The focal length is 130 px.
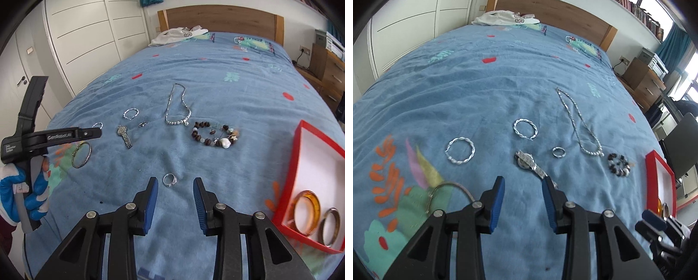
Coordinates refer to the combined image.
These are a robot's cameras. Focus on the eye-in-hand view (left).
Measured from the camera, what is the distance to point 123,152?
0.766 feet

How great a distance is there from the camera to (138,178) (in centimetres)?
19.4

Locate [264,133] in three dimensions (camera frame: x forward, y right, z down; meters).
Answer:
(0.208, 0.166, -0.026)

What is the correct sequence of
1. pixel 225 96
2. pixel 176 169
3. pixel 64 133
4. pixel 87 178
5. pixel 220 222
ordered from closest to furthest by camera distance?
pixel 220 222 → pixel 64 133 → pixel 176 169 → pixel 87 178 → pixel 225 96

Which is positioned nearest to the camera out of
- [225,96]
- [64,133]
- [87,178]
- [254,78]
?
[64,133]

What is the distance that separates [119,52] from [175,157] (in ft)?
5.206

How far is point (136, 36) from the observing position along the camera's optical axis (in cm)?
126.8

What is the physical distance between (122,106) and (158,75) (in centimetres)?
19.3

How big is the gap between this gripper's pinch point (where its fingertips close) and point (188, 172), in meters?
0.059

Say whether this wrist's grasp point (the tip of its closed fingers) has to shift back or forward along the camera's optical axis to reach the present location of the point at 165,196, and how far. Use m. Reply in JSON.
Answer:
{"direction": "forward", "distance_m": 0.040}

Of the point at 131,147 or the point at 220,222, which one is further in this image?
the point at 131,147

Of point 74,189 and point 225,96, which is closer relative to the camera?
point 74,189

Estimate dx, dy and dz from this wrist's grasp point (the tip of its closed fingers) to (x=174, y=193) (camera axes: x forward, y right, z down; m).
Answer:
(0.042, -0.003, 0.025)

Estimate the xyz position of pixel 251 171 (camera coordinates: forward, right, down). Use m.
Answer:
(0.169, 0.109, 0.036)

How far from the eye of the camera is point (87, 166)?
0.765 ft

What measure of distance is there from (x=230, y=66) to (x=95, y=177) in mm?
592

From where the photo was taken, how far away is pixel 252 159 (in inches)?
7.11

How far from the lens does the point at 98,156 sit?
0.242 meters

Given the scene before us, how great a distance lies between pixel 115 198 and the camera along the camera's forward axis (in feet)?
0.597

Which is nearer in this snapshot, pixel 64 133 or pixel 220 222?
pixel 220 222

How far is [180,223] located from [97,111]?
372 millimetres

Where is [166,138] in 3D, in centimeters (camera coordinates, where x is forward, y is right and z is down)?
(23.1, -1.7, -1.5)

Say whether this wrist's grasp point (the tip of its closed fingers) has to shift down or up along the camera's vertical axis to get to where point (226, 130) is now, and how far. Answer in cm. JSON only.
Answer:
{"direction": "up", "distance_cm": 6.4}

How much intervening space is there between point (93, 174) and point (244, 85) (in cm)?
44.6

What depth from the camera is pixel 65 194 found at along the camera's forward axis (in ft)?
0.646

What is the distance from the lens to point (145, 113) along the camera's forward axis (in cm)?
29.0

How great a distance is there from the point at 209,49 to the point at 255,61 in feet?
1.088
